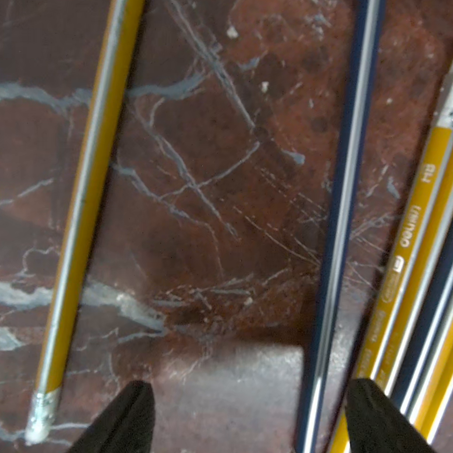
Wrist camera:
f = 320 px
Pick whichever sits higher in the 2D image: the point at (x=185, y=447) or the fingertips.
the fingertips
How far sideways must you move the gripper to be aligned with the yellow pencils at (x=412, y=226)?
right by 5.0 cm
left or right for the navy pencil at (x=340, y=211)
right
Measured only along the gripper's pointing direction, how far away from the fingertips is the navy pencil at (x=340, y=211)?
about 2.5 cm
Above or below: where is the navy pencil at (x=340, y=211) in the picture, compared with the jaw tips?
above
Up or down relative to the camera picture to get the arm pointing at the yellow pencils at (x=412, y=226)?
up
